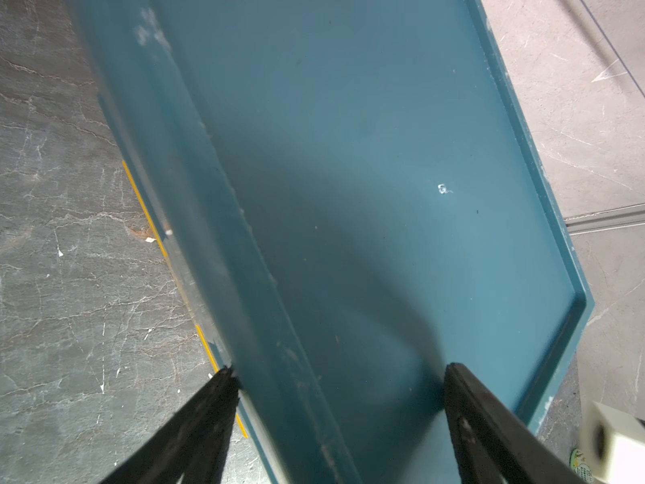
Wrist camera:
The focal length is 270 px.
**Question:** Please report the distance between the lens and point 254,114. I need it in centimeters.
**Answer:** 7.1

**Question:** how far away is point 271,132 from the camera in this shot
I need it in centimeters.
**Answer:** 7.3

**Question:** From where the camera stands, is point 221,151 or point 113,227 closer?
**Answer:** point 221,151

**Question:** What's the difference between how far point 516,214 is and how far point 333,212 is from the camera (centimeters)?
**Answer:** 4.9

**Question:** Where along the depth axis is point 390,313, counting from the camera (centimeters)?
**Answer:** 8.5

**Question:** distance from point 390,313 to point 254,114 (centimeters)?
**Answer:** 6.7

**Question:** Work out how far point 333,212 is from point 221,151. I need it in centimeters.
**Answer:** 3.3

